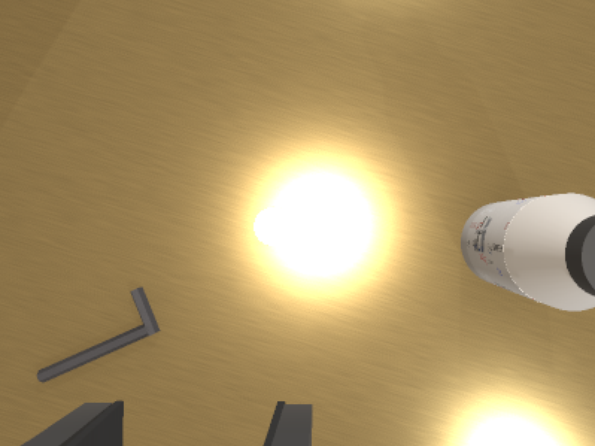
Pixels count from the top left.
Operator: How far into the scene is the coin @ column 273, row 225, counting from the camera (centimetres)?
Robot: ~31.2 centimeters
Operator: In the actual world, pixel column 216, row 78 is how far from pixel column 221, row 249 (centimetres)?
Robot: ~10.1 centimeters
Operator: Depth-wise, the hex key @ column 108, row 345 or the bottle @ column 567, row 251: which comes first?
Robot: the bottle
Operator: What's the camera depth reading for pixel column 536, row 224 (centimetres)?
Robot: ~20.4 centimeters
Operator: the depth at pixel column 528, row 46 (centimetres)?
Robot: ~30.3 centimeters
